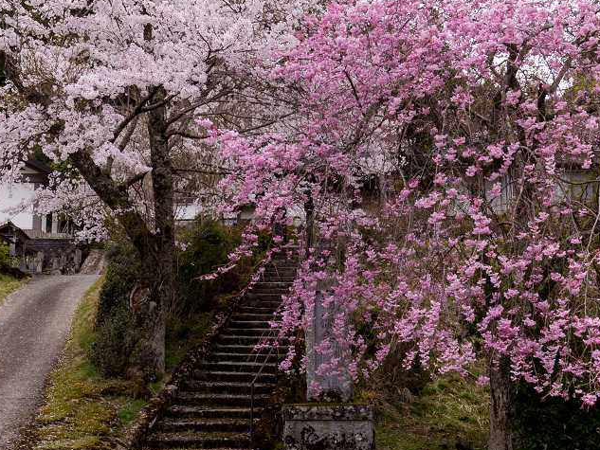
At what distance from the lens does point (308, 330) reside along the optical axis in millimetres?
8361

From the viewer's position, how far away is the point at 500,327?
540 centimetres

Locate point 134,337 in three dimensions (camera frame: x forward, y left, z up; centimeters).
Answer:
(1151, 325, -221)

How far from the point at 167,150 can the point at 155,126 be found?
1.66 feet

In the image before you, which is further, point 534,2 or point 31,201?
point 31,201

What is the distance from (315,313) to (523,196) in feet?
11.1

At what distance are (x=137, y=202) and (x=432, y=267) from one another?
358 inches

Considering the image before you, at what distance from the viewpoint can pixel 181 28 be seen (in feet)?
30.6

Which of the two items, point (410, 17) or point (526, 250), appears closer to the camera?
point (526, 250)

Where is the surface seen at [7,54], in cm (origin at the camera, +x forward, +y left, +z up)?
(1032, 516, 301)

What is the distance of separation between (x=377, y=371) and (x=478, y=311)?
2971 mm

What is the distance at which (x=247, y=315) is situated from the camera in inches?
540

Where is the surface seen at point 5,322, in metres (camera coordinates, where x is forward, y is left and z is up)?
(15.55, 7.77, -2.57)

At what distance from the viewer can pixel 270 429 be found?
888 centimetres

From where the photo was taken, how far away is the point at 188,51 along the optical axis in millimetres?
9084

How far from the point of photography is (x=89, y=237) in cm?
1628

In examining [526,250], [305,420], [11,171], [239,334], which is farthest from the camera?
[239,334]

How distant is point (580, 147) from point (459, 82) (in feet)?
5.35

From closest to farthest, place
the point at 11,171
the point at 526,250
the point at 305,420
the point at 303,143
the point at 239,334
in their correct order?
1. the point at 526,250
2. the point at 303,143
3. the point at 305,420
4. the point at 11,171
5. the point at 239,334

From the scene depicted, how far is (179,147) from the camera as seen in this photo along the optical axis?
14591mm

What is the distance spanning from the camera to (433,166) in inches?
267

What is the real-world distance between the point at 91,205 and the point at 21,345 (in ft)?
12.1

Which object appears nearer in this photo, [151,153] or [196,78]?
[196,78]
